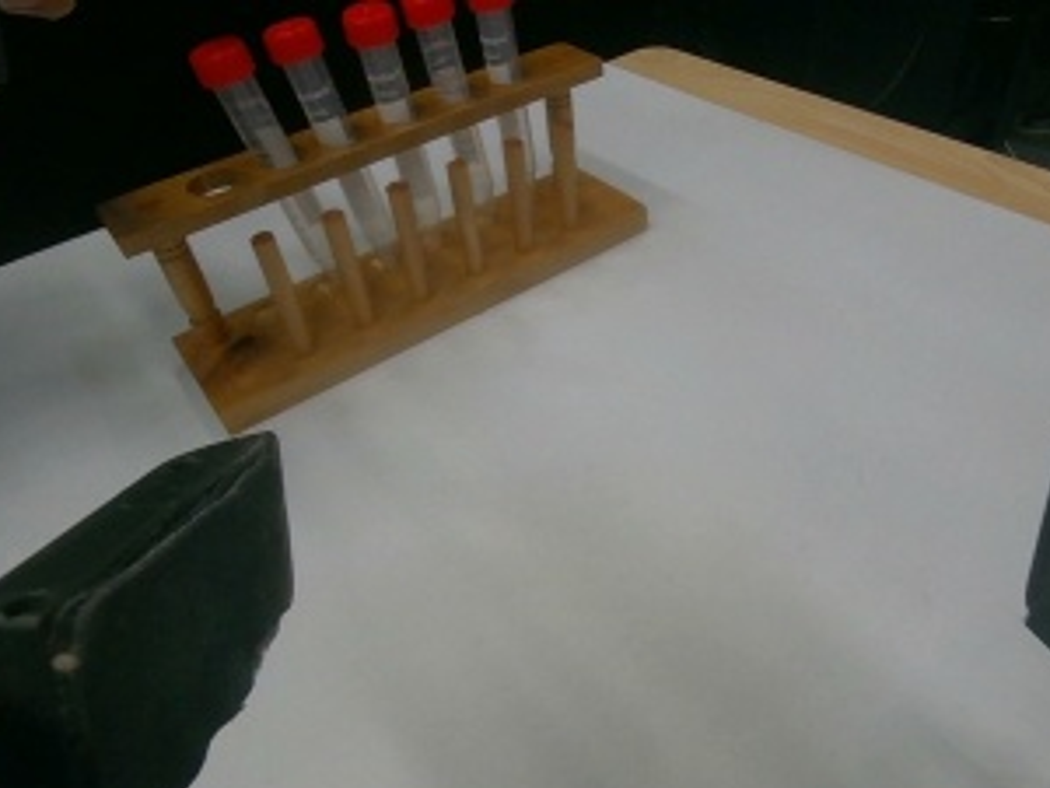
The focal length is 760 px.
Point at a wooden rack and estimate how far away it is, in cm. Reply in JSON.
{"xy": [337, 320], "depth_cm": 35.8}
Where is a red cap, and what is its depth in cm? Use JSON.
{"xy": [222, 61], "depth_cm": 28.3}
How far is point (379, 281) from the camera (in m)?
0.376
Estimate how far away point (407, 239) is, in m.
0.345
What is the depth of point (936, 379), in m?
0.323
